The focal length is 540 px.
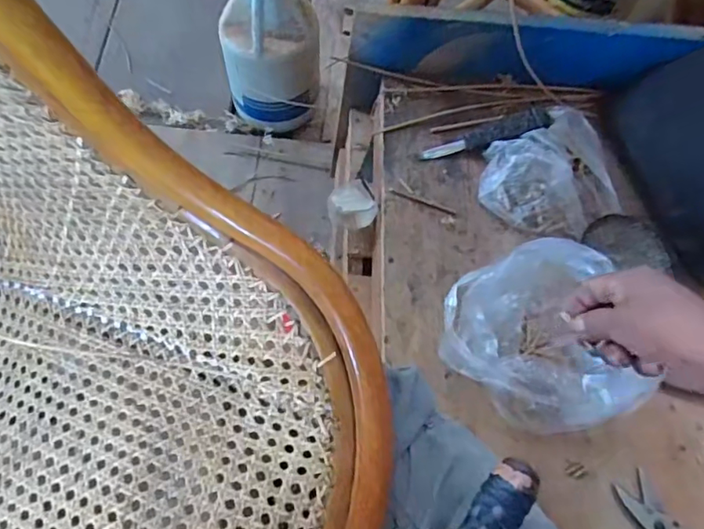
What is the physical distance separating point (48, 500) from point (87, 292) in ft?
0.503

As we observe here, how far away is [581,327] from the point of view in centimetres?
44.5

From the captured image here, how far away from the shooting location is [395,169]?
580 millimetres

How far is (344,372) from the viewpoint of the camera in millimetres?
371

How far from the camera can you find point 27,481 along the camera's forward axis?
1.270ft

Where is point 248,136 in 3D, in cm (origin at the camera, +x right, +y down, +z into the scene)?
(-18.7, -22.8, 94.4)

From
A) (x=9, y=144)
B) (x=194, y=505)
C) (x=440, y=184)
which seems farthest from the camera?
(x=440, y=184)

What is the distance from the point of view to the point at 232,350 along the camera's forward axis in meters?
0.385

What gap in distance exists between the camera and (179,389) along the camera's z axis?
1.276 feet

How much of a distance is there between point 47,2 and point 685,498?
1226 mm

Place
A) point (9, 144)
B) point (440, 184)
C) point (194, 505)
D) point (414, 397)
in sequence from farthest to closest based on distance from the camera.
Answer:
point (440, 184) > point (414, 397) > point (194, 505) > point (9, 144)

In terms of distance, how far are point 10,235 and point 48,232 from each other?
0.201ft

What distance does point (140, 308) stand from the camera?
0.405 metres

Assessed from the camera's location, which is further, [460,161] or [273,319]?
[460,161]

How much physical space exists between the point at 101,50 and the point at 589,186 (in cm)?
88.0

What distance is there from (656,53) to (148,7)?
2.937 ft

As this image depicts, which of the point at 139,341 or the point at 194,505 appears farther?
the point at 139,341

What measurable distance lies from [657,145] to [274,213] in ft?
1.769

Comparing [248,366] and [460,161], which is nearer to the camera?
[248,366]

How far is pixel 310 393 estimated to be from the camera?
36.9 centimetres

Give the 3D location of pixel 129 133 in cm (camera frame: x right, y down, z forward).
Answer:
(-12.8, -7.6, 29.9)

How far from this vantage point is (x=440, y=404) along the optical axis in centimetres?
49.7

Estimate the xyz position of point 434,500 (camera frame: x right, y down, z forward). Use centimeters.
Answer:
(5.3, 15.4, 35.9)
